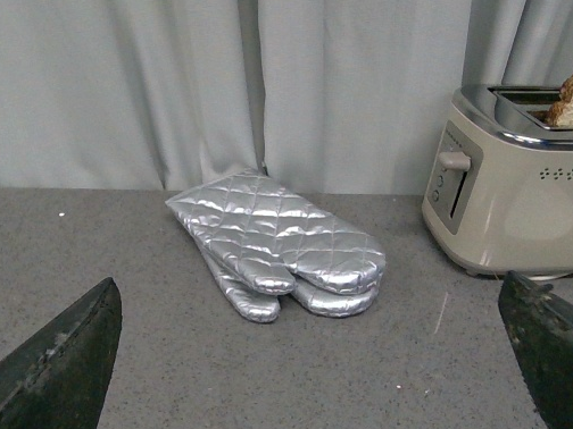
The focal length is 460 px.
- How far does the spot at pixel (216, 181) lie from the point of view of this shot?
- Close to 0.639 m.
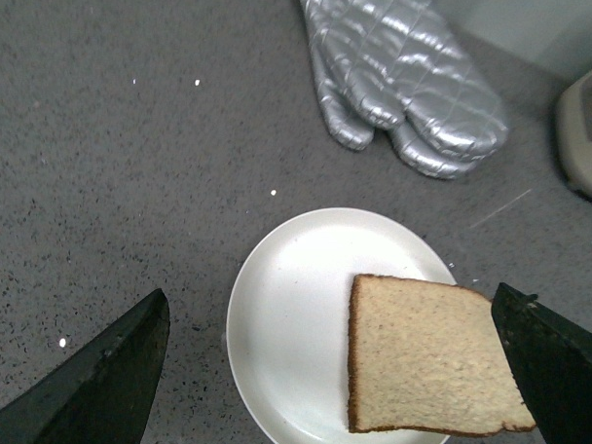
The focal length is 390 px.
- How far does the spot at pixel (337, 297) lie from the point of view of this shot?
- Close to 0.298 m.
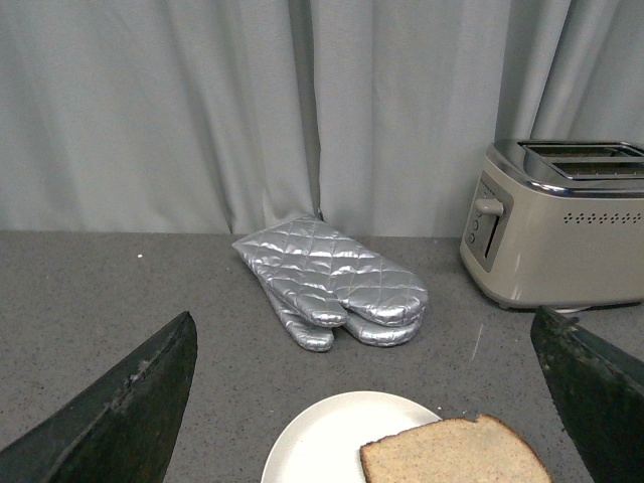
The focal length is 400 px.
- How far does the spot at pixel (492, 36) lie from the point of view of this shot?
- Close to 0.509 m.
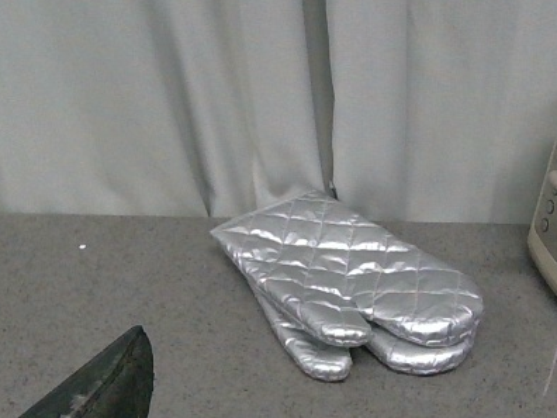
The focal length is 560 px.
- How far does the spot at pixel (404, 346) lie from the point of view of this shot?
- Close to 0.466 m.
